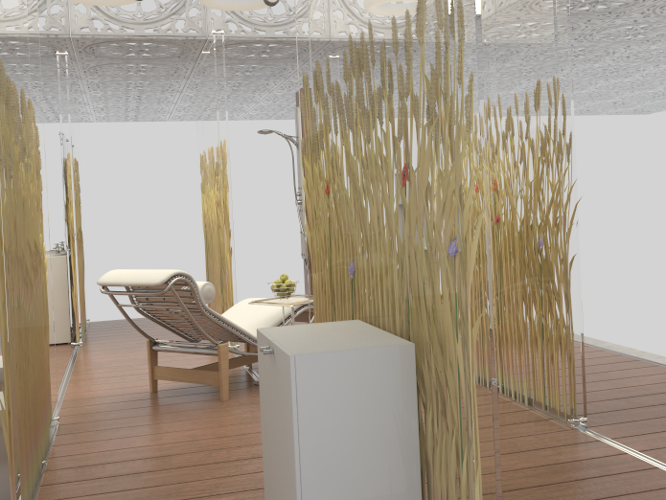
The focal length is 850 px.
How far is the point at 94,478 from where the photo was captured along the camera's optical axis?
3.78 meters

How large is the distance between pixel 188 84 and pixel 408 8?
905 centimetres

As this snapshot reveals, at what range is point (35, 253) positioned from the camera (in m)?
3.98

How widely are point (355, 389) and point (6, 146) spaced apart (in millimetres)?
1621

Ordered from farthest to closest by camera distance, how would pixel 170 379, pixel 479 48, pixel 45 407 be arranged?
1. pixel 170 379
2. pixel 45 407
3. pixel 479 48

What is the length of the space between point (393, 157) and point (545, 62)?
1913mm

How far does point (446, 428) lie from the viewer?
7.29 feet

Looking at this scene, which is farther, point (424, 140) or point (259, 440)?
point (259, 440)

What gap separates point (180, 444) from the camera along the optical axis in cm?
423

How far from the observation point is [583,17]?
25.4ft

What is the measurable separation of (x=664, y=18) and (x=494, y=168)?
14.0 ft

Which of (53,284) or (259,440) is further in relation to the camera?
(53,284)

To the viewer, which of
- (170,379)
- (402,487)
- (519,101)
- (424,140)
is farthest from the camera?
(170,379)

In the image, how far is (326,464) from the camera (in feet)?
7.71

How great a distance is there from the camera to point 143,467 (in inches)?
153

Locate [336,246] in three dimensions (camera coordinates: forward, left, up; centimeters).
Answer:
(325, -2, 1)

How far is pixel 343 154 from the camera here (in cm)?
308

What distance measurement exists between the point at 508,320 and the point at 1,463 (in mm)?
2686

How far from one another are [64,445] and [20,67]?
187 cm

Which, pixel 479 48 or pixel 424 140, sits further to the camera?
pixel 424 140

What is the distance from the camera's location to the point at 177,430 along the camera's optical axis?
452 centimetres

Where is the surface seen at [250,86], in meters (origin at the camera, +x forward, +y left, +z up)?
(11.41, 1.10, 2.19)

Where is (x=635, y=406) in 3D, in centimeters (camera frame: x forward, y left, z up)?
(444, -160, -83)
